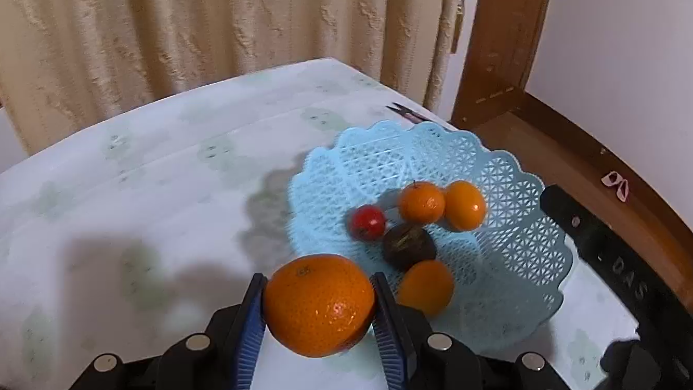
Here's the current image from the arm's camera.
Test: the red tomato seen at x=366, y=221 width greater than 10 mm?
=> yes
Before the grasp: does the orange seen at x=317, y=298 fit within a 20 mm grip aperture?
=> no
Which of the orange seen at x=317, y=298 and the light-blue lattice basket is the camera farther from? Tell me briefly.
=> Looks like the light-blue lattice basket.
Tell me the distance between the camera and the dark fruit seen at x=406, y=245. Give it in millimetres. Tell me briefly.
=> It's about 221 mm away.
